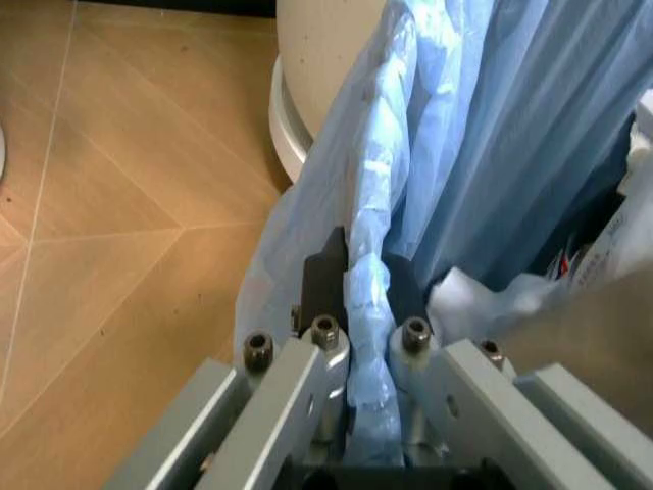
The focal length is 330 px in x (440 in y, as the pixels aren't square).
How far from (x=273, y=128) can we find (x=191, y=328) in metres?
0.262

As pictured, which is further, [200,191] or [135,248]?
[200,191]

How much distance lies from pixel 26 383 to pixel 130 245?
0.540 feet

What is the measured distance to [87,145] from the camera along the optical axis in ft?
1.713

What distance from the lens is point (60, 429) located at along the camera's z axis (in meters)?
0.363

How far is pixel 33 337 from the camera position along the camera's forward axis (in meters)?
0.394

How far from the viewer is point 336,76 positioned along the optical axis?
36.7cm

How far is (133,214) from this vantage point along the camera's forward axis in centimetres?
49.1

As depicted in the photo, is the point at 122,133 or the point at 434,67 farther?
the point at 122,133

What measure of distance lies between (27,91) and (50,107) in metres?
0.045

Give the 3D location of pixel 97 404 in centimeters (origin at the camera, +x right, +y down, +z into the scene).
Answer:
(-26.2, 13.9, 38.0)

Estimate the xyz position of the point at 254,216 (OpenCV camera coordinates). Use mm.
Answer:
(-112, -35, 543)

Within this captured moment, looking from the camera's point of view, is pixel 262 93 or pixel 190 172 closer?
pixel 190 172

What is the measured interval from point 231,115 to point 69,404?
42.3 centimetres

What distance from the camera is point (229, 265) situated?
493 millimetres

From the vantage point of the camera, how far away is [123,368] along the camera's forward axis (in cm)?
40.2

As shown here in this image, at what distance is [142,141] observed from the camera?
0.552 m

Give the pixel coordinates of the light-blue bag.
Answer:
(490, 134)
